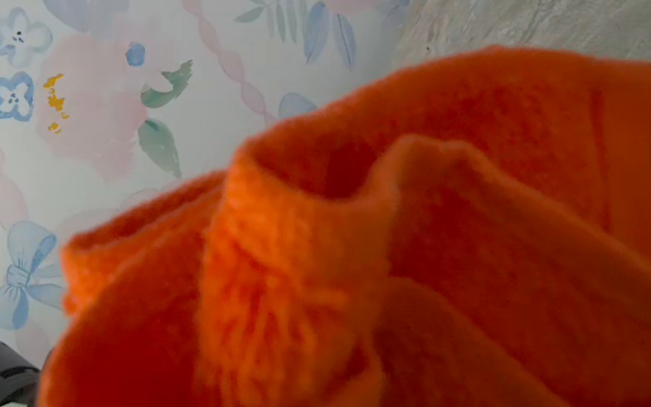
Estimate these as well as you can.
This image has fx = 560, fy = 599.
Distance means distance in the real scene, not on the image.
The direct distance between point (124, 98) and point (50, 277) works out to 245 millimeters.
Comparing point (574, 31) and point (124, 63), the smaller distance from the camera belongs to point (574, 31).
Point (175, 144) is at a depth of 755 millimeters.
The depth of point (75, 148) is 704 millimeters.
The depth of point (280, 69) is 795 millimeters.
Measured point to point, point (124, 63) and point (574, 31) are 529 millimeters apart.
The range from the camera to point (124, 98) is 717 millimeters.
